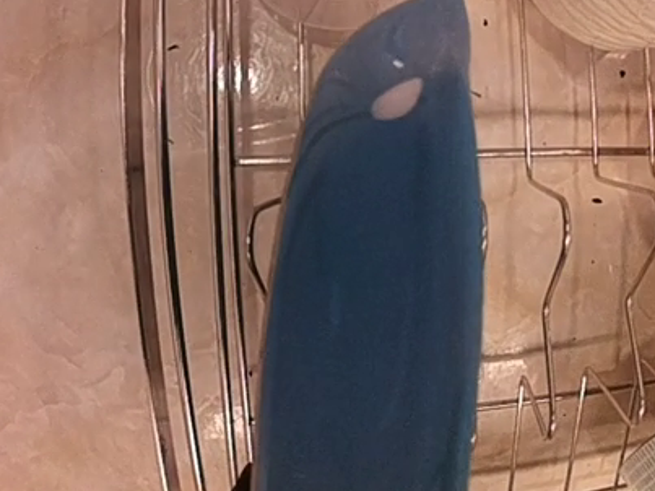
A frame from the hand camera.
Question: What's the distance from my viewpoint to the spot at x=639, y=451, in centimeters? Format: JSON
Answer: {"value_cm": 19.5}

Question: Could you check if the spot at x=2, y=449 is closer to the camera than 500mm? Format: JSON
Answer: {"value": true}

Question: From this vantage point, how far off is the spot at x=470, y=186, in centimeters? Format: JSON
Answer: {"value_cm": 6.2}

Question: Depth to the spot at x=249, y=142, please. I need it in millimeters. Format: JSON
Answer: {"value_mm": 238}

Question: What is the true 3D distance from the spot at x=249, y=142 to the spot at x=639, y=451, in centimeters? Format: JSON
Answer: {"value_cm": 20.5}

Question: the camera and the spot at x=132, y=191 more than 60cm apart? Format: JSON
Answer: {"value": false}

